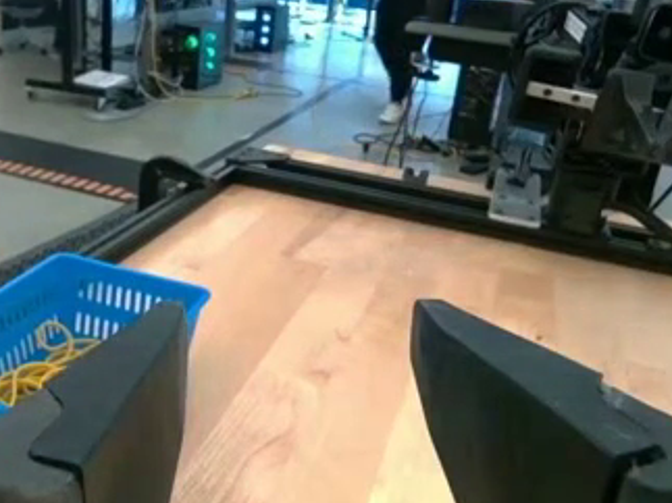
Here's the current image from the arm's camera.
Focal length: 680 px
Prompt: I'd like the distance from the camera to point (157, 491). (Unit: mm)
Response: Somewhere near 85 mm.

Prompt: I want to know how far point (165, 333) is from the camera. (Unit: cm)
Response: Looks like 9.0 cm.

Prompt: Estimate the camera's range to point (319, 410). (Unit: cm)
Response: 41.6 cm or so.

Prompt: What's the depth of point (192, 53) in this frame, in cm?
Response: Estimated at 466.1 cm.

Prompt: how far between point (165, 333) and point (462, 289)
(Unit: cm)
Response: ~52.5 cm

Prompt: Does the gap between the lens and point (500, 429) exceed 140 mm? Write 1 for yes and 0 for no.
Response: 0

